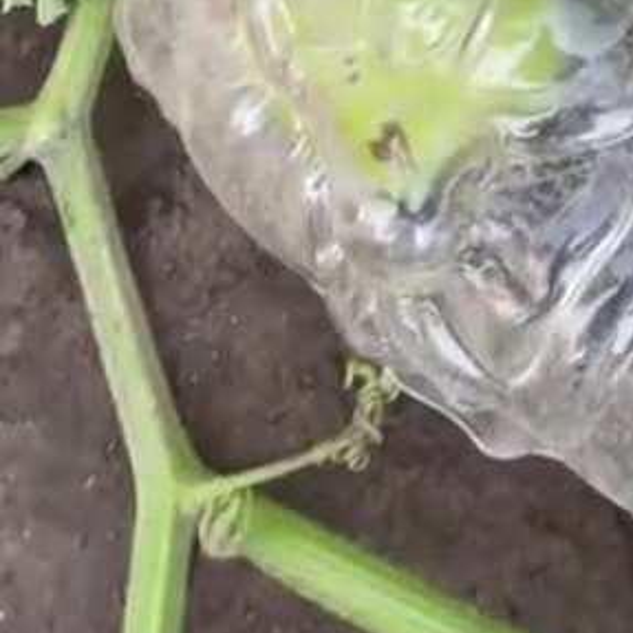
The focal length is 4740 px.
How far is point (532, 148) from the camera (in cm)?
134.3
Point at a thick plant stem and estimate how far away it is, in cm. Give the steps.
Position in the image: (117, 314)
Edge pixels: (100, 67), (166, 481)
Apparent size = √((166 − 100)² + (481 − 67)²) = 419 px
Real size ≈ 12.9 cm
Depth = focal length × real size ÷ apparent size = 4740 × 12.9 ÷ 419 = 145.9 cm
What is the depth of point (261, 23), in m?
1.364
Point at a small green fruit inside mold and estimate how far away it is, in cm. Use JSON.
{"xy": [409, 7], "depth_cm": 133.1}
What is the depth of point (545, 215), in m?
1.352
